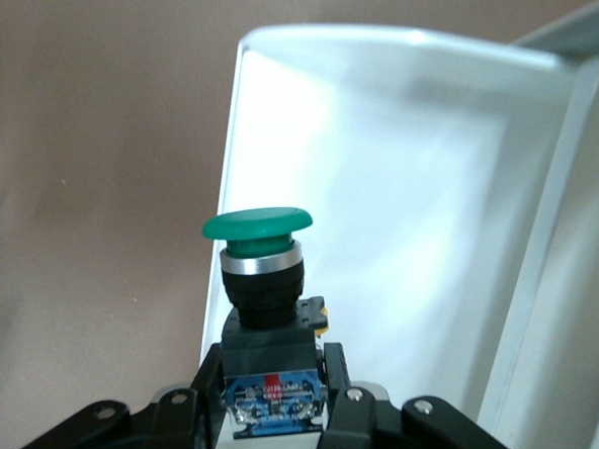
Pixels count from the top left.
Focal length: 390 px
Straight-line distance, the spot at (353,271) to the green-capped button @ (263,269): 17.2 cm.
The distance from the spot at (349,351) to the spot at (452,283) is 9.5 cm.
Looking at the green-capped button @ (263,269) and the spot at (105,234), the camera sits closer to the green-capped button @ (263,269).
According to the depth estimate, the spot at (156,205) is 31.5 cm from the camera.
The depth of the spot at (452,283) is 29.5 cm.
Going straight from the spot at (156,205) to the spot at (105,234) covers 4.9 cm.
